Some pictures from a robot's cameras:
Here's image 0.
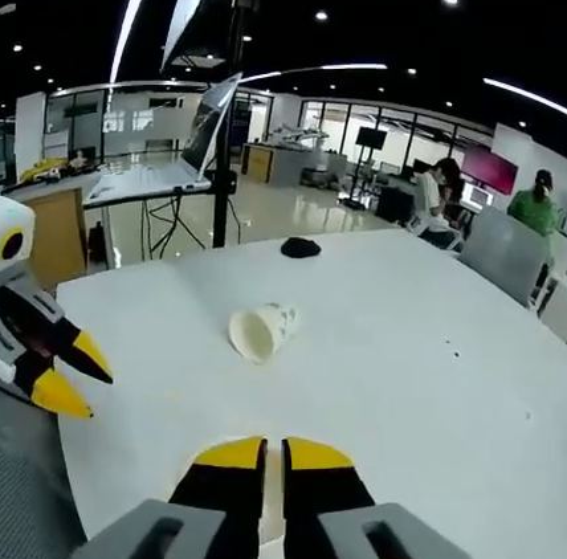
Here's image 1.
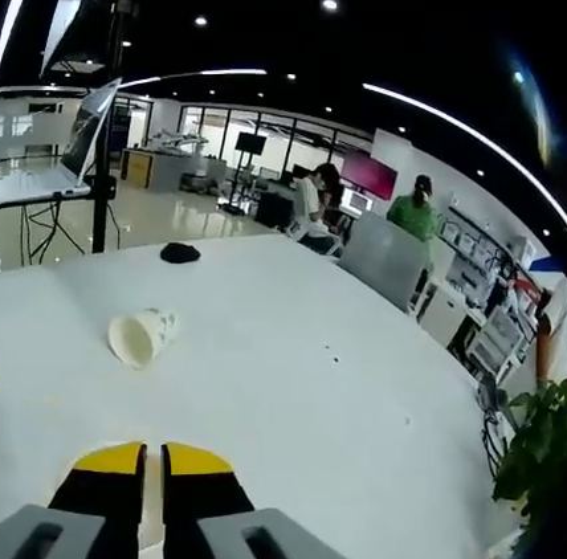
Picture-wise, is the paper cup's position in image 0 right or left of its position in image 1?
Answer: right
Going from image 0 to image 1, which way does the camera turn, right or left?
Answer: right
